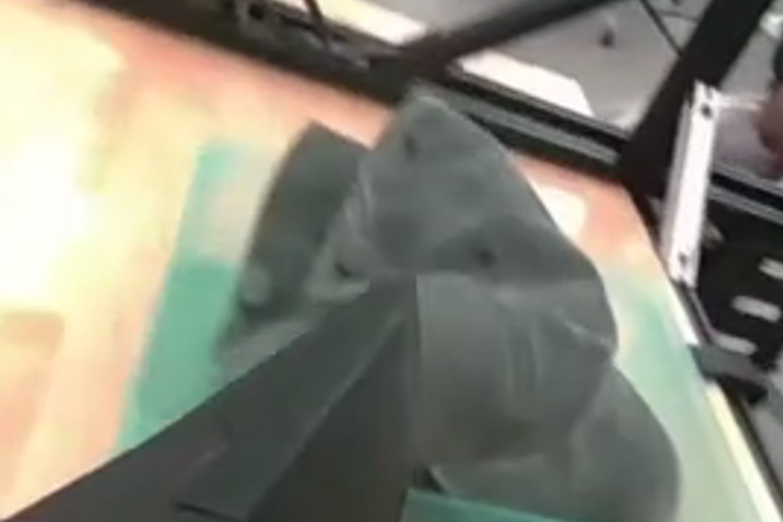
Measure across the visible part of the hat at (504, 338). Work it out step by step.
True size ≈ 20.8 cm
Edges: (273, 179), (676, 457)
Apparent size = √((676 − 273)² + (457 − 179)²) = 490 px
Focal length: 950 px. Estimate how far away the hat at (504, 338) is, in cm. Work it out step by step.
Depth = focal length × true size ÷ apparent size = 950 × 20.8 ÷ 490 = 40.3 cm
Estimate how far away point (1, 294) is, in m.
0.393
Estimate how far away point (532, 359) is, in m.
0.336
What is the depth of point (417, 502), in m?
0.310
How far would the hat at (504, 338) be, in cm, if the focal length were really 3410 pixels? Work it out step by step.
Depth = focal length × true size ÷ apparent size = 3410 × 20.8 ÷ 490 = 144.8 cm
